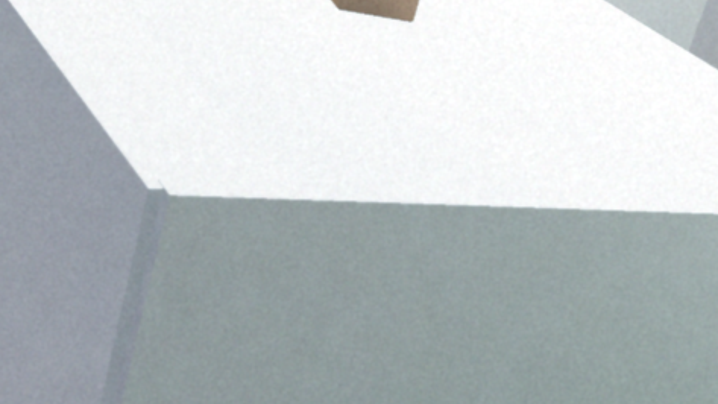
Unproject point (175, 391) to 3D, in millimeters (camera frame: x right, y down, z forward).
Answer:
(-44, 45, 345)

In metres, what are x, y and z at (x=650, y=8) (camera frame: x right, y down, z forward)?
(0.147, -0.097, 0.726)

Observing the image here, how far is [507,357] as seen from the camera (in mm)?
391

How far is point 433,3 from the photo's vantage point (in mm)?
533

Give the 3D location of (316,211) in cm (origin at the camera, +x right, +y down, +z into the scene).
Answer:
(-1.0, 0.2, 33.9)

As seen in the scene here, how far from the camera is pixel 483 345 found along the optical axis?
1.263ft

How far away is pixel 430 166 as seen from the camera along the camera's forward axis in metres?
0.378

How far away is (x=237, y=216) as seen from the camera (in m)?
0.329

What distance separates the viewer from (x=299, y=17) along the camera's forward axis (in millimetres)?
471

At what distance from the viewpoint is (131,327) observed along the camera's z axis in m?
0.335

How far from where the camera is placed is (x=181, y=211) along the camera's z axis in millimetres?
322

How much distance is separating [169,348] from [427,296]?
0.069m

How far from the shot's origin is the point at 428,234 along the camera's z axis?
14.09 inches
